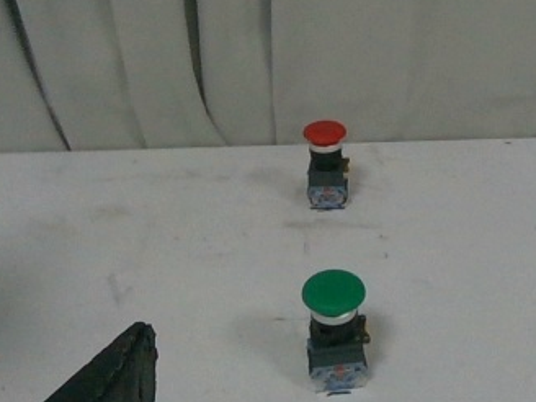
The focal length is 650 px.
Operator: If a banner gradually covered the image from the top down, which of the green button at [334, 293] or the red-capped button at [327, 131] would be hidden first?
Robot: The red-capped button
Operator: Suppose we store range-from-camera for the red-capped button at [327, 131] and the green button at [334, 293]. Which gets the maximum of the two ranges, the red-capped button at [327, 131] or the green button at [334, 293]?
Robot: The red-capped button
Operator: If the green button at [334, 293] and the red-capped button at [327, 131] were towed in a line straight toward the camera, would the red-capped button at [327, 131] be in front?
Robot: No
